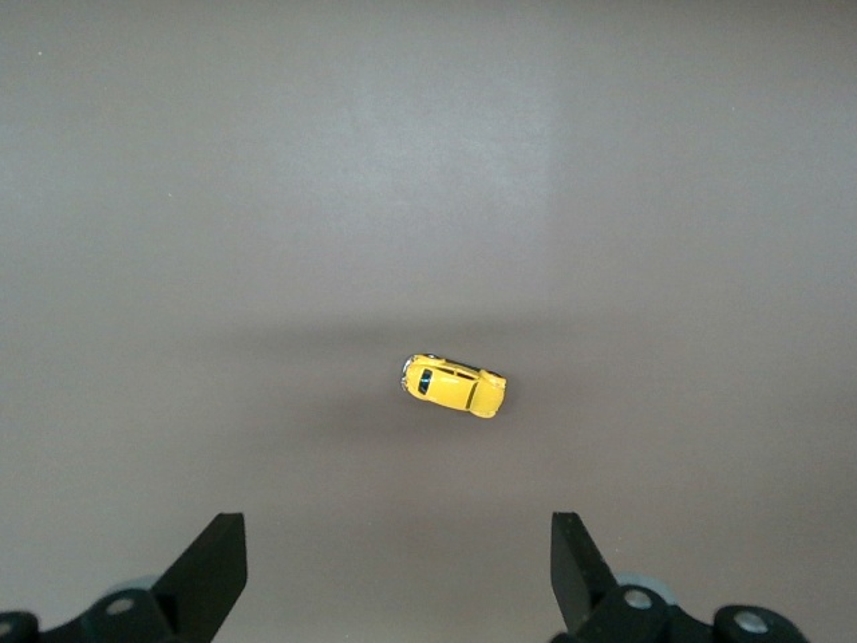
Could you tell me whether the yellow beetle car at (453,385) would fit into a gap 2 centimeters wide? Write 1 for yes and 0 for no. 0
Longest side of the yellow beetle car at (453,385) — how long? 10.7 centimeters.
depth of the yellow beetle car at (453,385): 52.3 centimeters.
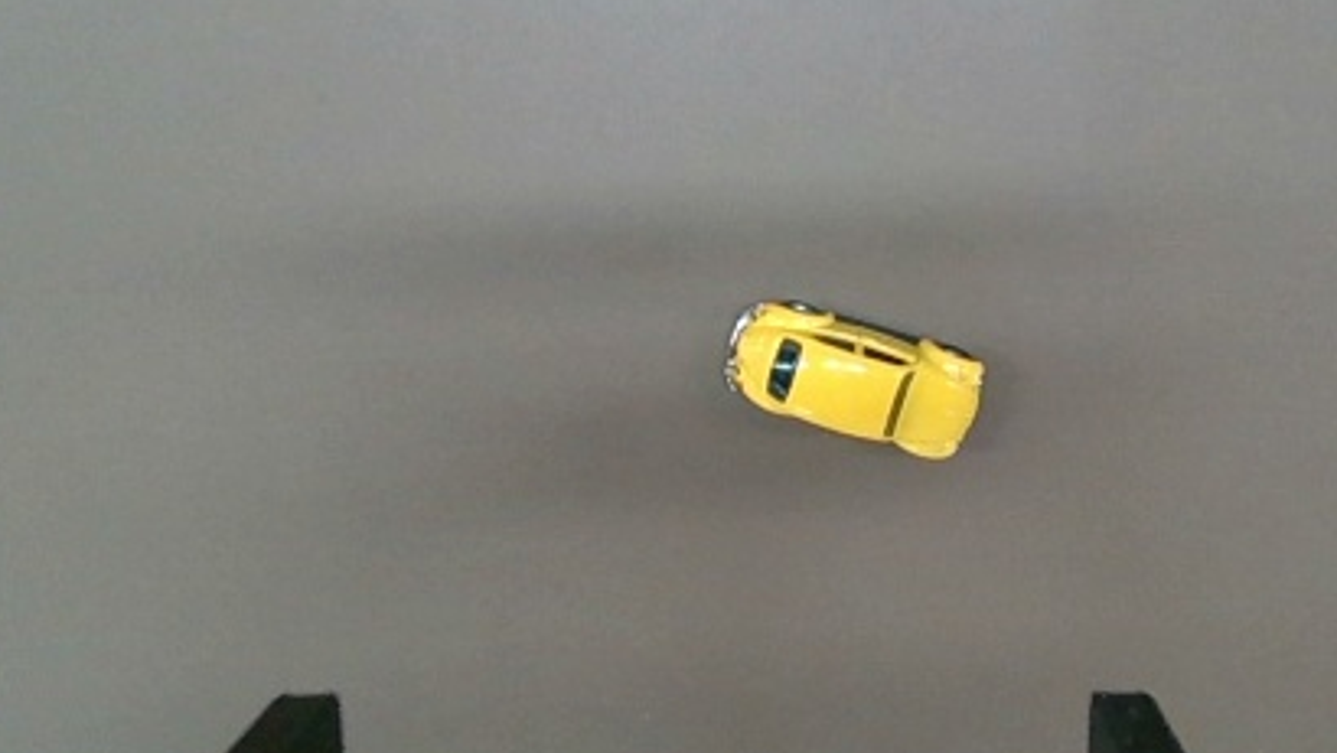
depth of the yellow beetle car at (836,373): 51.7 centimeters.
